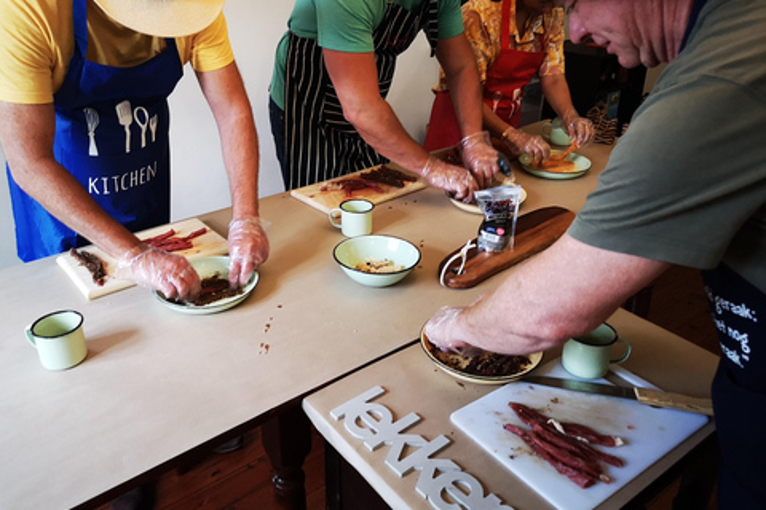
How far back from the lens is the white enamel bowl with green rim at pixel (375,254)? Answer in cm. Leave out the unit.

166.8

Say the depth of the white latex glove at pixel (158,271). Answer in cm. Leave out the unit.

146.3

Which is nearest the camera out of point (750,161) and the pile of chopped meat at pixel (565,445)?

point (750,161)

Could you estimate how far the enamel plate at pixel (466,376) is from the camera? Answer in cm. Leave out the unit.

130.5

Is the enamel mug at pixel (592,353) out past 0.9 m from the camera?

Yep

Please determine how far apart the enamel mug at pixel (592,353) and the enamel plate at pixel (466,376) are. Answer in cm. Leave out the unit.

20.5

